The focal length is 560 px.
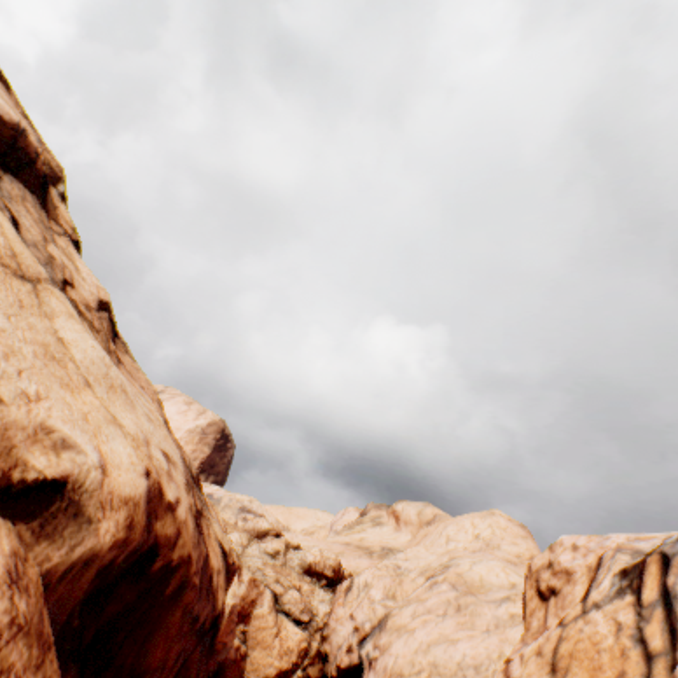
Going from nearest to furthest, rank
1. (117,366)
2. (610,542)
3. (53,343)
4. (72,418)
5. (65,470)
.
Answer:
(65,470) → (72,418) → (53,343) → (117,366) → (610,542)

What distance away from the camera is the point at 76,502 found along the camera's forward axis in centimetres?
537

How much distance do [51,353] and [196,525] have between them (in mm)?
3664

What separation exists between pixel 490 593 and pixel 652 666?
44.1ft

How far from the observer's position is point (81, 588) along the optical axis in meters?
5.39

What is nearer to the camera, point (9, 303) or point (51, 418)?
point (51, 418)

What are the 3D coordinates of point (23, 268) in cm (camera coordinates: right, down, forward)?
(-384, -91, 698)

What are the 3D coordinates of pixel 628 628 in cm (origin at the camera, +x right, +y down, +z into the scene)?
(948, 929, 1885)

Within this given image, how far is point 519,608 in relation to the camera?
28.6 meters

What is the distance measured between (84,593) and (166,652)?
2.89 meters

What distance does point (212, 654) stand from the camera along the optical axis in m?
15.6

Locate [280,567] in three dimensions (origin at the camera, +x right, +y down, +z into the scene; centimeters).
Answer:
(-370, 1464, 3853)

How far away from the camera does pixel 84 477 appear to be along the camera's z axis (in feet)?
18.1

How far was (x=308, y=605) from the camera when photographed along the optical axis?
3656 cm

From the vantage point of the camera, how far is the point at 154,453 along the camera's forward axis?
7597mm

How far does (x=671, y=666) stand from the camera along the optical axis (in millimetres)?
16637

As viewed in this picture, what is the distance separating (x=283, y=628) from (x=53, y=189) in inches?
1170

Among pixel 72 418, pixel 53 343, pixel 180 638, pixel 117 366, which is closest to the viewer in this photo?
pixel 72 418

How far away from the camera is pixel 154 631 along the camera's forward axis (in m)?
7.46

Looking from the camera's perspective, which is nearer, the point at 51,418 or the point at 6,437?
the point at 6,437

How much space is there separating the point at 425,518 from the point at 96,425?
176 ft

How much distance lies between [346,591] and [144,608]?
3197cm

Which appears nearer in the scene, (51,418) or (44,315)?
(51,418)
